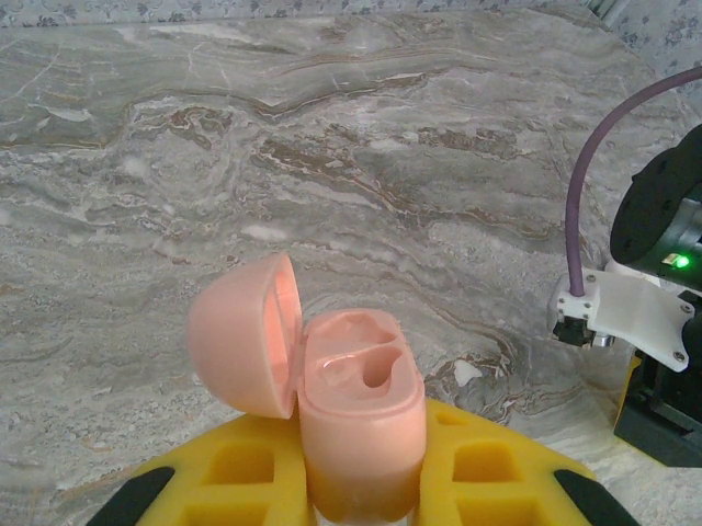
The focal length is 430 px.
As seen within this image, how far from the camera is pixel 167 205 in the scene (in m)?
0.32

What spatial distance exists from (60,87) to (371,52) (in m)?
0.30

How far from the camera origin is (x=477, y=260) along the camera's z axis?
36.7 centimetres

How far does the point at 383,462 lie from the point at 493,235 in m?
0.35

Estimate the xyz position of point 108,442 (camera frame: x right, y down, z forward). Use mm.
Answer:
(-136, 97, 232)

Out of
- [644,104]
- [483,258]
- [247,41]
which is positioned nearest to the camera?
[483,258]

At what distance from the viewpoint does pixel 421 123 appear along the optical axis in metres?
0.44

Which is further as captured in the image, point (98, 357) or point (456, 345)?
point (456, 345)

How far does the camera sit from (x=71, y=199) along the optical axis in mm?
298

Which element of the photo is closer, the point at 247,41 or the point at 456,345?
the point at 456,345

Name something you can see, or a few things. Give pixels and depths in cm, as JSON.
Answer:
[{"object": "salmon-pink charging case", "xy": [361, 411], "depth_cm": 6.0}]

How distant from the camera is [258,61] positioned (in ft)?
1.38

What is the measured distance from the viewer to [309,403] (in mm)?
64

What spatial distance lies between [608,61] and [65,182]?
0.70 metres

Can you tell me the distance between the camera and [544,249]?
1.294ft

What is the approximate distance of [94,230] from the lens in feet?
0.95

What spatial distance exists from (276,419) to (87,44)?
433 millimetres

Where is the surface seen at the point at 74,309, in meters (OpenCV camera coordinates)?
(-0.173, 0.028, 0.262)
